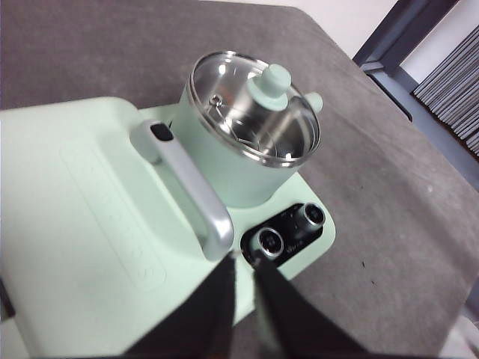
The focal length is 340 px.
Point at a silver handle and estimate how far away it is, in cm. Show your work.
Pixel: (152, 138)
Opposite edges: (144, 121), (227, 250)
Span in the image = √((227 − 144)² + (250 − 121)²) = 153 px
True span ≈ 13.9 cm
Distance from the camera = focal length × true span / span in the image = 340 × 13.9 / 153 = 30.9 cm
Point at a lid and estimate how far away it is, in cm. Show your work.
Pixel: (248, 102)
Opposite edges: (192, 73), (319, 140)
Span in the image = √((319 − 192)² + (140 − 73)²) = 144 px
True span ≈ 15.4 cm
Distance from the camera = focal length × true span / span in the image = 340 × 15.4 / 144 = 36.4 cm
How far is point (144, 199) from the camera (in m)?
0.304
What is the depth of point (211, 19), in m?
0.727
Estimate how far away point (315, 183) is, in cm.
56.8
